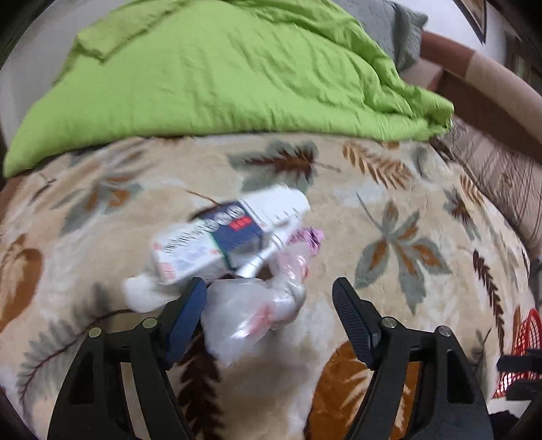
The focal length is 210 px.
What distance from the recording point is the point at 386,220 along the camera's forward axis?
9.05 inches

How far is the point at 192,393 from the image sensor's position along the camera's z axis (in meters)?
0.094

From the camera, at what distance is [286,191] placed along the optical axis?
15.5 cm

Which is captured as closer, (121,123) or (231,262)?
(231,262)

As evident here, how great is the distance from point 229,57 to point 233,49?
1.08 inches

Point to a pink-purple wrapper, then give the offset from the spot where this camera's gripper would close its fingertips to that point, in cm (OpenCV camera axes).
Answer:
(310, 239), offset (3.5, -2.3, 4.3)

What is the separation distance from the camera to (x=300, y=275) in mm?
141

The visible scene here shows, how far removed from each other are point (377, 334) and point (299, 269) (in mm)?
81

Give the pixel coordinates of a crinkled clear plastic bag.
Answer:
[251, 315]

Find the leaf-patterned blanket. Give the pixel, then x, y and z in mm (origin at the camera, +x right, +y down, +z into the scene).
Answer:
(390, 203), at (167, -31, 255)

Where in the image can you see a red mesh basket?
(518, 342)

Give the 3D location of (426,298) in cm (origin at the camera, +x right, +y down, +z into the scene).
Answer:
(16.2, 7.6, 16.1)

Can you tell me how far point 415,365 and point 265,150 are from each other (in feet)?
1.073

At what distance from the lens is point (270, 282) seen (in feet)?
0.421

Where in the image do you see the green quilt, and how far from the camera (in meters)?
(217, 78), 0.283 meters

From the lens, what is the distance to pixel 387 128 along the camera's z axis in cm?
41.1

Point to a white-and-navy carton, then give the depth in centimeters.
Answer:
(217, 237), 12.5 centimeters

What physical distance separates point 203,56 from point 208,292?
385mm

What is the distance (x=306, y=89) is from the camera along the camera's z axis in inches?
14.54

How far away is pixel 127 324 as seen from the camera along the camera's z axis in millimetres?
110

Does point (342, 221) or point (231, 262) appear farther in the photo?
point (342, 221)

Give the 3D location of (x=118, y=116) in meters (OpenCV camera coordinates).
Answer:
(-0.243, -0.175, 0.234)

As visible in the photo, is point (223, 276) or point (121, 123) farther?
point (121, 123)
